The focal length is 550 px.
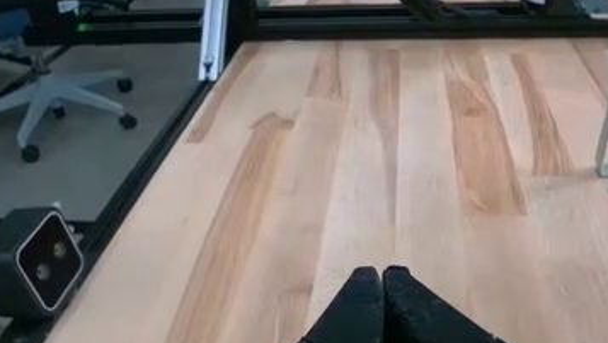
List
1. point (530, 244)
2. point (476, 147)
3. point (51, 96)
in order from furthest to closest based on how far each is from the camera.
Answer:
point (51, 96), point (476, 147), point (530, 244)

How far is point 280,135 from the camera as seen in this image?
0.472 meters

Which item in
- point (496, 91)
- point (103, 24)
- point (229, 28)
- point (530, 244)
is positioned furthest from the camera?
point (103, 24)

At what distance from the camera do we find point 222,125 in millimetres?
499

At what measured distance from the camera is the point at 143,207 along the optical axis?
0.400 meters

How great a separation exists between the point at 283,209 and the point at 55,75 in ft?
8.246

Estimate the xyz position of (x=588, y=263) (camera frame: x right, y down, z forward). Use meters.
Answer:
(0.166, 0.053, 0.313)

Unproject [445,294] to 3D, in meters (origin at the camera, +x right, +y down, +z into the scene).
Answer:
(0.079, 0.069, 0.305)

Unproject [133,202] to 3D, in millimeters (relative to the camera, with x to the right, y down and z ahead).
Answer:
(-121, 22, 408)

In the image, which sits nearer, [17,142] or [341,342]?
[341,342]

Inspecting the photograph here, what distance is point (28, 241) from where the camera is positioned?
0.291 metres

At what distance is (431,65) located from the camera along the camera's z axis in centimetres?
57.1

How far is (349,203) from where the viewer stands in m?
0.384

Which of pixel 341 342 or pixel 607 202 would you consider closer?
pixel 341 342

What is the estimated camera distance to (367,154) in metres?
0.437

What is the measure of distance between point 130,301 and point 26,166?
6.538ft

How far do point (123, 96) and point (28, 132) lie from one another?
479 mm

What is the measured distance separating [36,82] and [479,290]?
2.489 metres

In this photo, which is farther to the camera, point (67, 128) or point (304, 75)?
point (67, 128)

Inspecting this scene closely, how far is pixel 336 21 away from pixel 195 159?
0.292m

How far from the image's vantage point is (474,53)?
588 millimetres

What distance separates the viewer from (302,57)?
2.022 ft

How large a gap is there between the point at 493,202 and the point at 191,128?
10.43 inches
